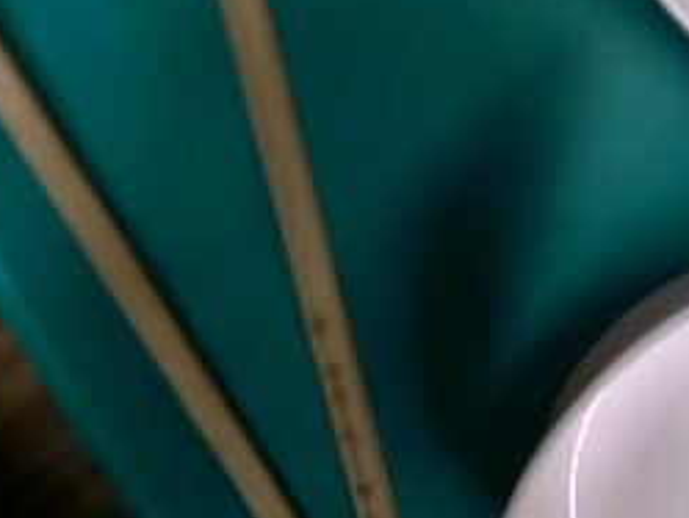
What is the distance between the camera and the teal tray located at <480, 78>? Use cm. 15.4
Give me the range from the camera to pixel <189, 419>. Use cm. 17.2
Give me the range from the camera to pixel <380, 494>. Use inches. 6.8
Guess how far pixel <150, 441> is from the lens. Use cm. 17.1
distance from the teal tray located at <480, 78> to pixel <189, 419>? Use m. 0.080
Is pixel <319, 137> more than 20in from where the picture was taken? No
